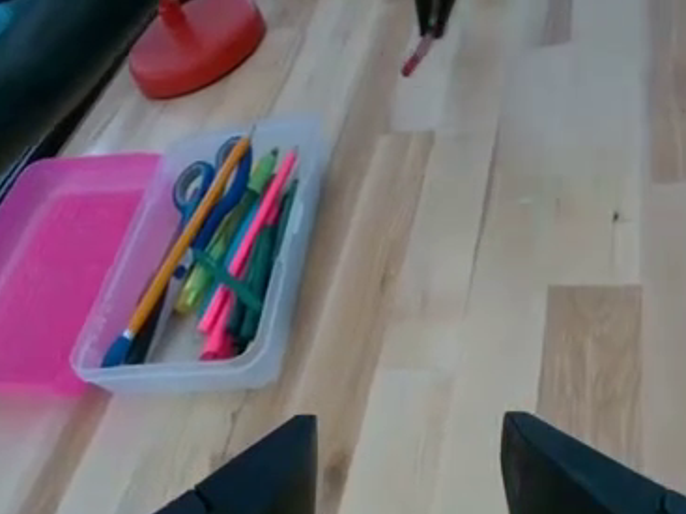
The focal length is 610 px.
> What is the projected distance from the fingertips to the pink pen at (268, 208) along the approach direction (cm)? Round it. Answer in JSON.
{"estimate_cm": 32}
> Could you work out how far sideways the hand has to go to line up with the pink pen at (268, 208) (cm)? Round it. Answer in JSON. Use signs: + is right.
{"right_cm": -7}
